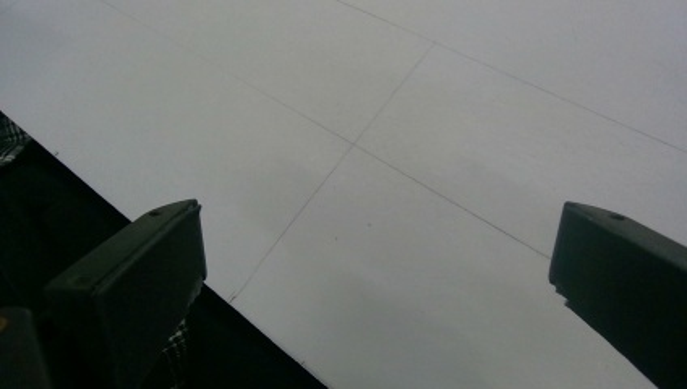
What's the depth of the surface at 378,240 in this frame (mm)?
~184 millimeters.
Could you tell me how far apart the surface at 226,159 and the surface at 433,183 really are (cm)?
~12.1 centimeters.
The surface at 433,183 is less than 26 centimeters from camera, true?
Yes.
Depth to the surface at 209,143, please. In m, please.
~0.215 meters.
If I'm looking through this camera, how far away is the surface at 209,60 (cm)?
~24.1 centimeters.
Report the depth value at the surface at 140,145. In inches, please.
~8.6 inches.
